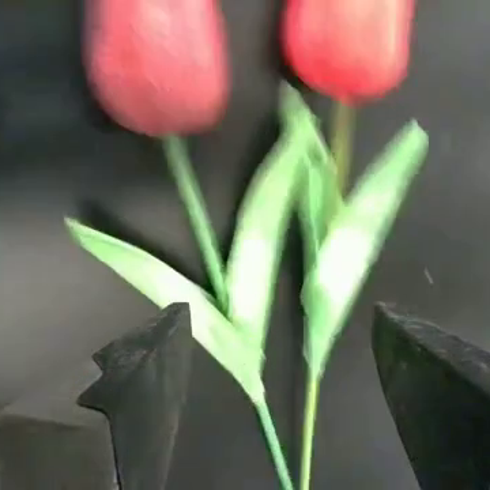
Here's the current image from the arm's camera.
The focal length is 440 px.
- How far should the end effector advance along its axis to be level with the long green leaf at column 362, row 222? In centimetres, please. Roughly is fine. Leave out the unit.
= 8
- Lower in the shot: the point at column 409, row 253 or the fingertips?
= the fingertips
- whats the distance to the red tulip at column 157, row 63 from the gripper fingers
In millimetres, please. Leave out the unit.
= 80
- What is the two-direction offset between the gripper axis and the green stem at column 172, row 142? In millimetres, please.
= left: 36, up: 38
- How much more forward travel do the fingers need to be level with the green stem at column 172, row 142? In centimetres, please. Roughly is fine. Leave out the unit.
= 6
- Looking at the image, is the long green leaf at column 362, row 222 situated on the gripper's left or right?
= right
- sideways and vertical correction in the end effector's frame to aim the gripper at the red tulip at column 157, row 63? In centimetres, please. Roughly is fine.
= left: 4, up: 6
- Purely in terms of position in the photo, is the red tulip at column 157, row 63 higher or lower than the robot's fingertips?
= higher
